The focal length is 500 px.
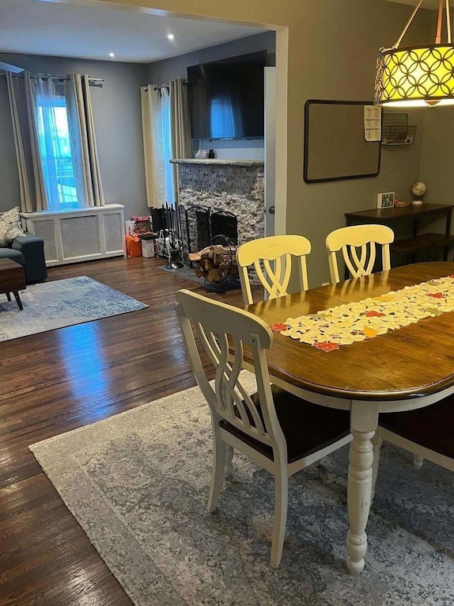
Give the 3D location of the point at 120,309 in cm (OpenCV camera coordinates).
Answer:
(-102, 6, 479)

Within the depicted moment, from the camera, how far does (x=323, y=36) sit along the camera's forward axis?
357 centimetres

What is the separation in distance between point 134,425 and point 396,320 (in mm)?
1554

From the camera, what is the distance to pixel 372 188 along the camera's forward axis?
4.26m

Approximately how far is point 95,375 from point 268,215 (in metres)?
2.10

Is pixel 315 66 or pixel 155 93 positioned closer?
pixel 315 66

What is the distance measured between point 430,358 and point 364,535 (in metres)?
0.66

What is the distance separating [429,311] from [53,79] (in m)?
5.88

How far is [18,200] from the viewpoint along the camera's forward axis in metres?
6.54

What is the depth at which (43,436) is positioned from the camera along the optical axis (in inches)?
108

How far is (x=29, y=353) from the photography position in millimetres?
3858

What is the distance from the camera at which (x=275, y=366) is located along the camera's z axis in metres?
1.69

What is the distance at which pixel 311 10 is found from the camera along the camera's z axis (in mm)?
3450

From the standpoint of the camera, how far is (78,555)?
194 cm

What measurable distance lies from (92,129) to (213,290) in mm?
3017

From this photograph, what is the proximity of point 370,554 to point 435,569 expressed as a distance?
224mm

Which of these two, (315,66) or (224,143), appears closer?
(315,66)

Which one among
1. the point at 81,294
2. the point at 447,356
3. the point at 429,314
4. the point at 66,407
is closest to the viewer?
the point at 447,356

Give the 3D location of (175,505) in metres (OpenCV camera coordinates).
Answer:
(-0.22, 0.87, 2.18)

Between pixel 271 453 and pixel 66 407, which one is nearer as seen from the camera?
pixel 271 453

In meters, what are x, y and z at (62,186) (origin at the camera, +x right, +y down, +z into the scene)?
(-2.22, -1.56, 6.69)

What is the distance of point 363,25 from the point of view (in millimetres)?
3789

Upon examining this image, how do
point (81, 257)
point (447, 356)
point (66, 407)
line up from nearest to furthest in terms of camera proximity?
1. point (447, 356)
2. point (66, 407)
3. point (81, 257)
